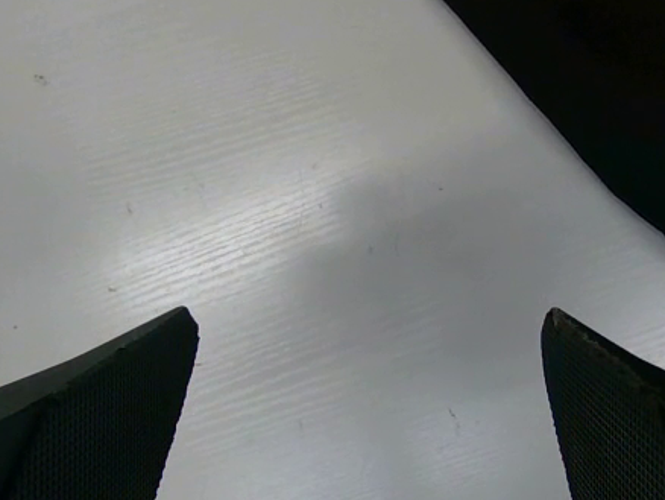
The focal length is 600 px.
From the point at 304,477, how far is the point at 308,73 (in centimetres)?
22.1

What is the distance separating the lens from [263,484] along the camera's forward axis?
335mm

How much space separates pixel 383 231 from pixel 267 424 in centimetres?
12.4

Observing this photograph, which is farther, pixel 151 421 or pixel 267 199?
pixel 267 199

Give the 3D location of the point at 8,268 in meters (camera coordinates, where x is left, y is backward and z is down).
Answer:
(0.172, -0.333, 0.010)

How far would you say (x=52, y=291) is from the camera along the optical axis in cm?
33.3

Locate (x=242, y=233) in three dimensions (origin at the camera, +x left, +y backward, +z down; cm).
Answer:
(4.8, -32.7, -0.9)

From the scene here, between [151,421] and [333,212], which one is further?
[333,212]

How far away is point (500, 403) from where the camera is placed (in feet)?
1.073

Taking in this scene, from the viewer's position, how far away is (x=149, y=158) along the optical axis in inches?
12.85

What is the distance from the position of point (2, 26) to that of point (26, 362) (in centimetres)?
17.7

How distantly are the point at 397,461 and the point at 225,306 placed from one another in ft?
0.421

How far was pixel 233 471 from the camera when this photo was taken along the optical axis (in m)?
0.335

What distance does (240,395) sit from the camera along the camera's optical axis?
332 millimetres

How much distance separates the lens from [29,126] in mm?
328

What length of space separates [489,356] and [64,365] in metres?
0.257

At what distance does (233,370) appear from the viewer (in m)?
0.332

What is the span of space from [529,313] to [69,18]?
292mm

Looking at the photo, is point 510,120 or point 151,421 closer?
point 151,421

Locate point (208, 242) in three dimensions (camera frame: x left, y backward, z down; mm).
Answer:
(66, -328, -4)

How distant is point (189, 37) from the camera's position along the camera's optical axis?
1.055 ft
